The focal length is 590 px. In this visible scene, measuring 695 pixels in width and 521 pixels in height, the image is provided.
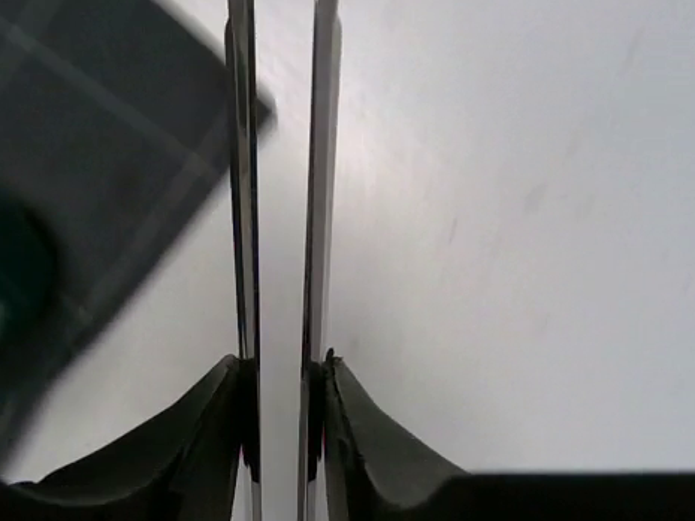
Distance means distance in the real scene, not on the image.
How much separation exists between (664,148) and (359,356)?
0.566 ft

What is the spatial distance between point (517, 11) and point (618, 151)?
0.260 feet

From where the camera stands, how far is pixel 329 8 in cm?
26.9

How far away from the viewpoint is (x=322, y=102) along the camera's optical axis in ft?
0.892

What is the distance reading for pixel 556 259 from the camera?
11.25 inches

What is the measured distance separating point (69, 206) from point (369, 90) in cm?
14.8

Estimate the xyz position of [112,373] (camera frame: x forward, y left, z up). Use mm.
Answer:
(274, 114, -55)

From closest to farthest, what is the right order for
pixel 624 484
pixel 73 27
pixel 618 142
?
pixel 624 484
pixel 73 27
pixel 618 142

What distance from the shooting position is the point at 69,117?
0.262 m

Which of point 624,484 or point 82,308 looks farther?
point 82,308

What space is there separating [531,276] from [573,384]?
58 millimetres

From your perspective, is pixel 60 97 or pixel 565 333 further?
pixel 565 333

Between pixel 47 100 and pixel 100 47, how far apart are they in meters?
0.034

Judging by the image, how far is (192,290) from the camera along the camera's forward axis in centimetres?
27.3

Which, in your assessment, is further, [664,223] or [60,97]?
[664,223]

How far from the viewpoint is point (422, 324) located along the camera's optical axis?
0.929ft

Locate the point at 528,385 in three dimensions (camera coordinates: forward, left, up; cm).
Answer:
(29.0, -8.9, -6.2)

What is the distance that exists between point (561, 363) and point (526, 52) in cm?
14.7

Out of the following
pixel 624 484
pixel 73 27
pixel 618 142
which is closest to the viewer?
pixel 624 484

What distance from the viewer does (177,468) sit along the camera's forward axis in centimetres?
7.7

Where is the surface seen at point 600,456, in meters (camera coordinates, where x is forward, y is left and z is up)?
(0.295, -0.127, -0.099)

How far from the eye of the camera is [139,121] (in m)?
0.264

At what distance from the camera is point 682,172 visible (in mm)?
287
